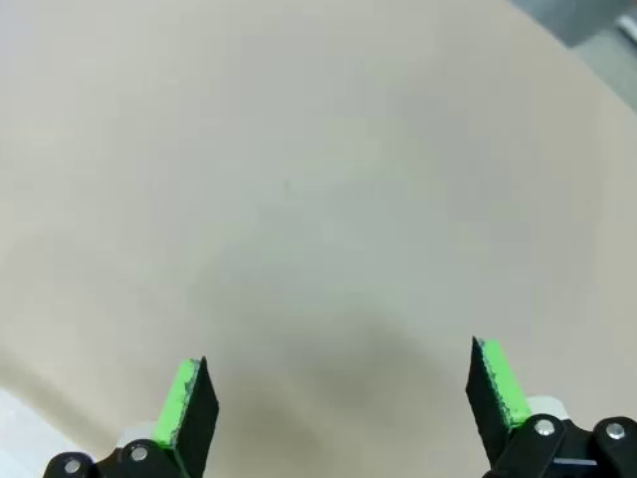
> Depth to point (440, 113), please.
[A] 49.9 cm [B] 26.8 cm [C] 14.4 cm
[B] 26.8 cm
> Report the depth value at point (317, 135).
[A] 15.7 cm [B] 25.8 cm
[B] 25.8 cm
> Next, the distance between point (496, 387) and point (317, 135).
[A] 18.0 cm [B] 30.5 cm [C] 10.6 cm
[A] 18.0 cm
